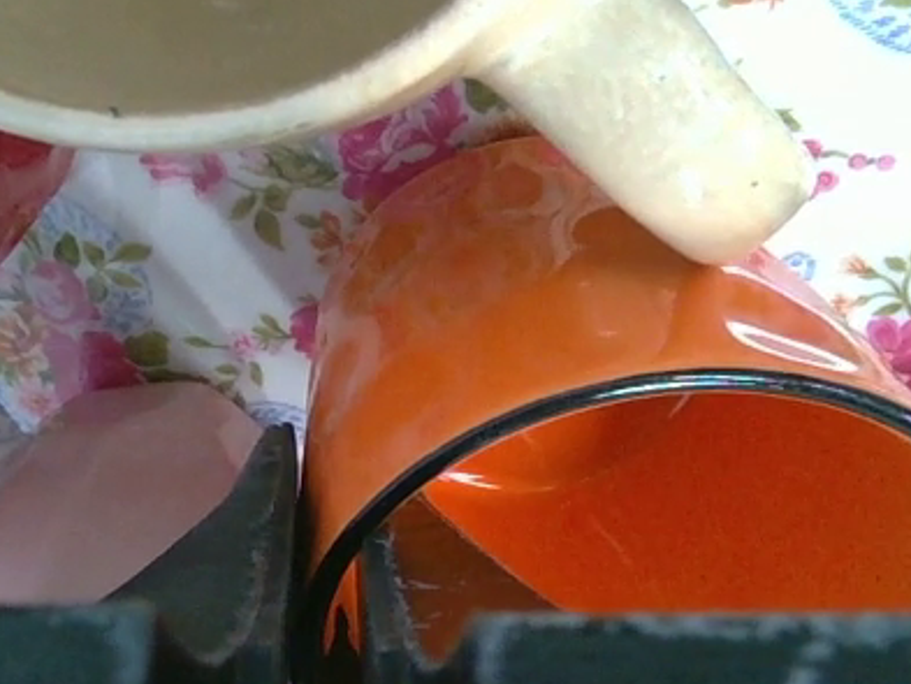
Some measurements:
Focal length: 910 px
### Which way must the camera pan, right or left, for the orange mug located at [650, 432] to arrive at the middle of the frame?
right

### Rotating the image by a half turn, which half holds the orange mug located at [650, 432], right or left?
left

